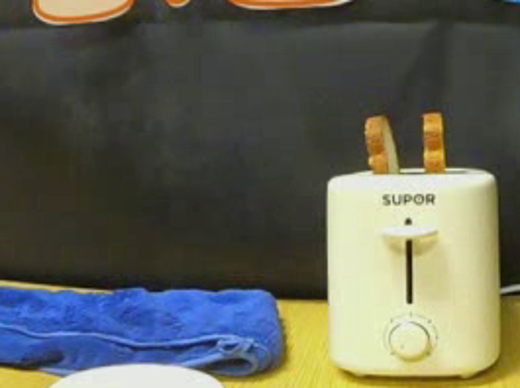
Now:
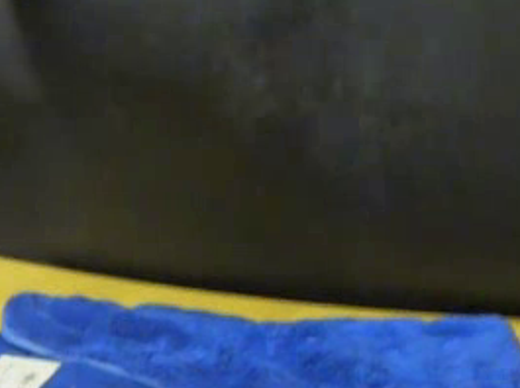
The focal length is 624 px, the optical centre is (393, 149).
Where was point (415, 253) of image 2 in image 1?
[206, 249]
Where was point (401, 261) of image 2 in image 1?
[197, 255]
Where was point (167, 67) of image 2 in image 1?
[23, 107]
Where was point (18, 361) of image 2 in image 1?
out of view
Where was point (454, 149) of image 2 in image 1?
[231, 171]
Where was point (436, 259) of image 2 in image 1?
[222, 253]
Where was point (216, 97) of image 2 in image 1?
[60, 131]
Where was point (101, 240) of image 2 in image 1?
out of view
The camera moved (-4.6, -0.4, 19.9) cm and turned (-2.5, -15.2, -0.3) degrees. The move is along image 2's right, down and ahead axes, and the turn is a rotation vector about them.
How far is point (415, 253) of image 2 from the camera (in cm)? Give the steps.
Same point in image 1: (206, 249)
Lens distortion: too large to triangulate
Depth: about 54.3 cm
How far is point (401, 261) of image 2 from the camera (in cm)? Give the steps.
Same point in image 1: (197, 255)
Lens distortion: too large to triangulate
Depth: about 54.9 cm
